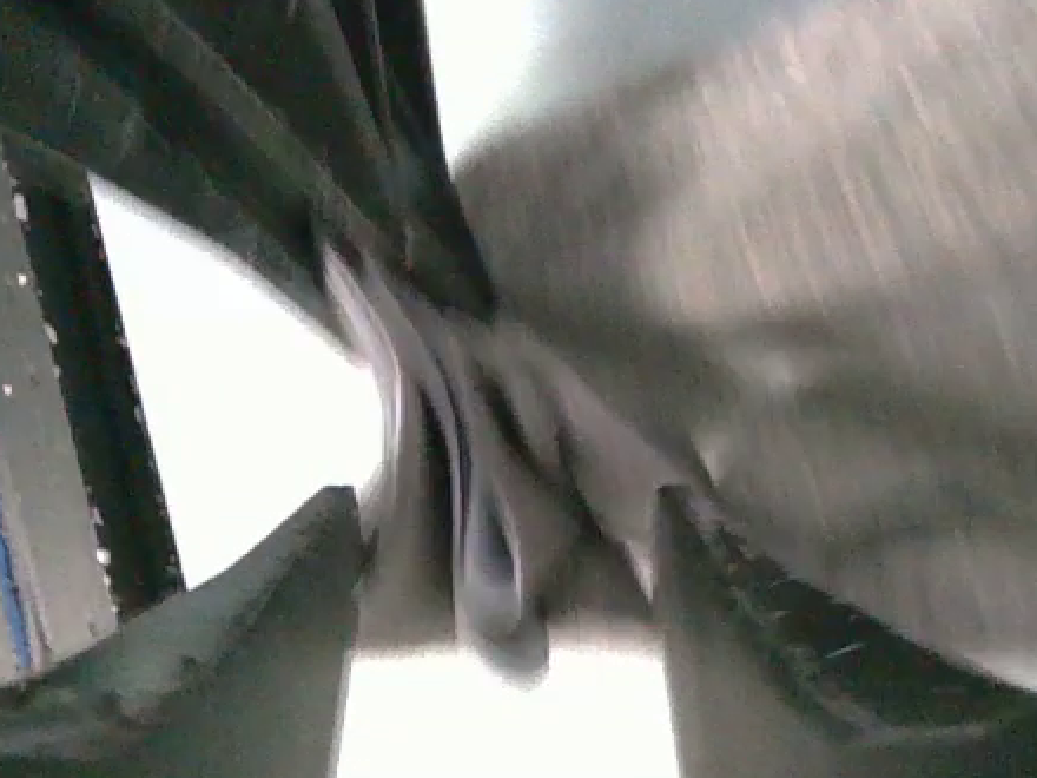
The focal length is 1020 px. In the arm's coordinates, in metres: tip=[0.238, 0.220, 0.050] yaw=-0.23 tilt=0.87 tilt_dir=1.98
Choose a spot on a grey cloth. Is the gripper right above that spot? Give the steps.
Grey cloth: pixel (804, 241)
Where the gripper would land: (540, 489)
Error right in the picture ≈ 0.031 m
Error up in the picture ≈ 0.038 m
Picture right, in the arm's axes = (cos(yaw), sin(yaw)) = (cos(-0.23), sin(-0.23)) = (0.974, -0.228)
Picture up, in the arm's axes = (-sin(yaw), cos(yaw)) = (0.228, 0.974)
Move = error right · picture right + error up · picture up = 0.031 · (0.974, -0.228) + 0.038 · (0.228, 0.974) = (0.039, 0.030) m
Goal = tip + move = (0.238, 0.220) + (0.039, 0.030) = (0.277, 0.250) m
Length of the move = √(0.039² + 0.030²) = 0.049 m
Lined up (within 0.02 m)? 0.049 ≥ 0.02, so no
